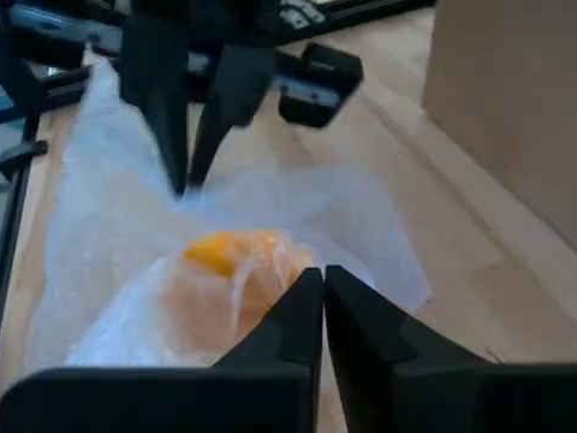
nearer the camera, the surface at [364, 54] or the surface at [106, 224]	surface at [106, 224]
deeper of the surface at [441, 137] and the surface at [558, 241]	surface at [441, 137]
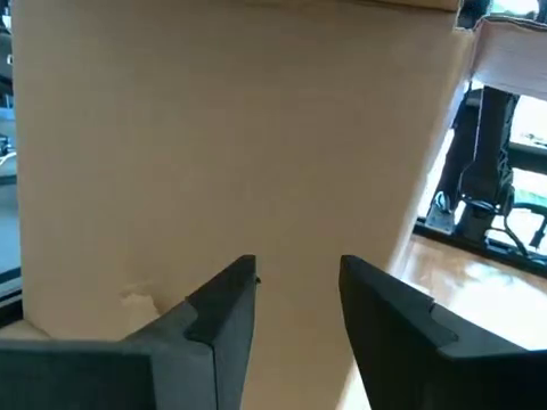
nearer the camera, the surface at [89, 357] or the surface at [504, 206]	surface at [89, 357]
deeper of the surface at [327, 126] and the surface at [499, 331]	surface at [499, 331]
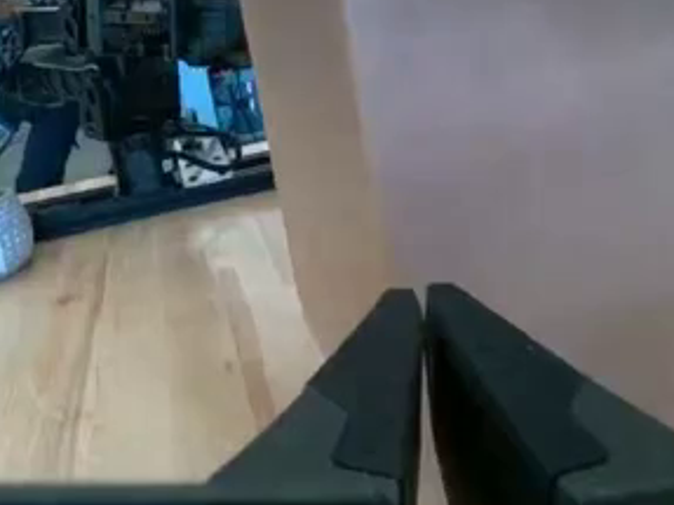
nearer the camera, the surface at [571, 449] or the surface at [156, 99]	surface at [571, 449]
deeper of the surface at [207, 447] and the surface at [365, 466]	surface at [207, 447]
